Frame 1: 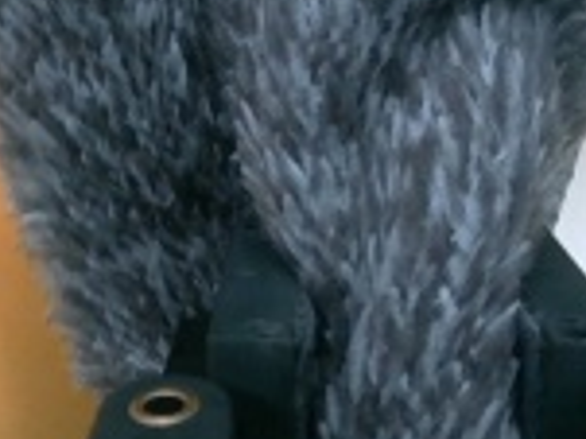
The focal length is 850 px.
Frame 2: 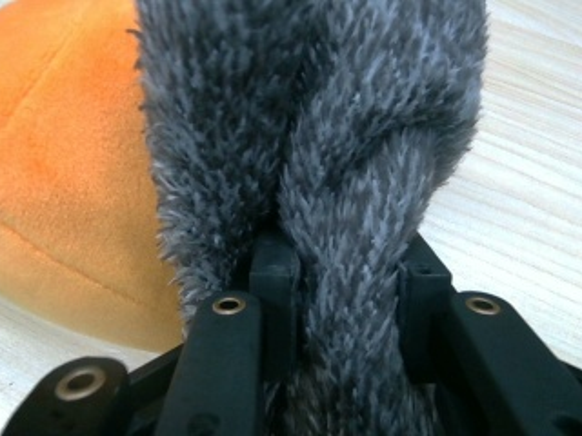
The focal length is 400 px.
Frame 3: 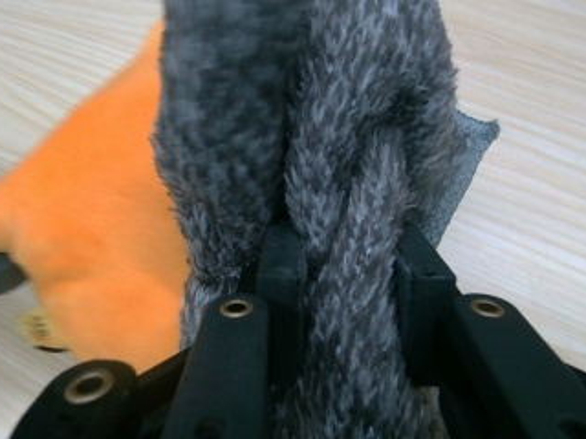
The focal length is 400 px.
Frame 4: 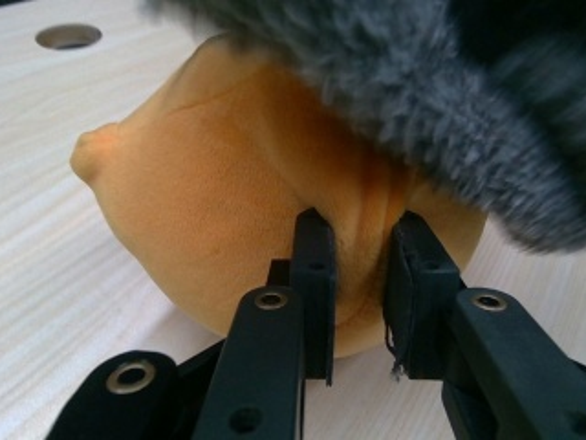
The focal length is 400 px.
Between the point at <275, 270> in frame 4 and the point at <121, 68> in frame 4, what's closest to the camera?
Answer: The point at <275, 270> in frame 4
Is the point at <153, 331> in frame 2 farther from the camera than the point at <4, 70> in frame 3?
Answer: No
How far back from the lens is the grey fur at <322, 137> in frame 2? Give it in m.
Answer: 0.075 m
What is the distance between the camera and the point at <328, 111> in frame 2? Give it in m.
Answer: 0.074 m
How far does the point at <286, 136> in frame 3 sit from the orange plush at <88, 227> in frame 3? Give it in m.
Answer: 0.060 m
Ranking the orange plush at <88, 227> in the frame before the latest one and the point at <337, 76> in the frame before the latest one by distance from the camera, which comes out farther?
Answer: The orange plush at <88, 227> in the frame before the latest one
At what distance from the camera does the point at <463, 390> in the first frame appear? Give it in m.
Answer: 0.074 m
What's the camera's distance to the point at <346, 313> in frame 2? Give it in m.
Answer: 0.074 m
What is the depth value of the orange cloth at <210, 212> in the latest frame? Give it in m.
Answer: 0.101 m
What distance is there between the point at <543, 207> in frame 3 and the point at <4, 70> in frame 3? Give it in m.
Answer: 0.343 m
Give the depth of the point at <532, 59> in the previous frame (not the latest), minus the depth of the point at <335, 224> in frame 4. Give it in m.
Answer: 0.156 m
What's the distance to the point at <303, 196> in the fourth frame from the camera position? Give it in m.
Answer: 0.095 m
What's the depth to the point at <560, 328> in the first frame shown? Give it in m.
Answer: 0.076 m
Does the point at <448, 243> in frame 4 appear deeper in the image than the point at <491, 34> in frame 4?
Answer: Yes
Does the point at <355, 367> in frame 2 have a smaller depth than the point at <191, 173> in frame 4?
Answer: Yes
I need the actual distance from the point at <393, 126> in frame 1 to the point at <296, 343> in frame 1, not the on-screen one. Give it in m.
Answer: 0.022 m
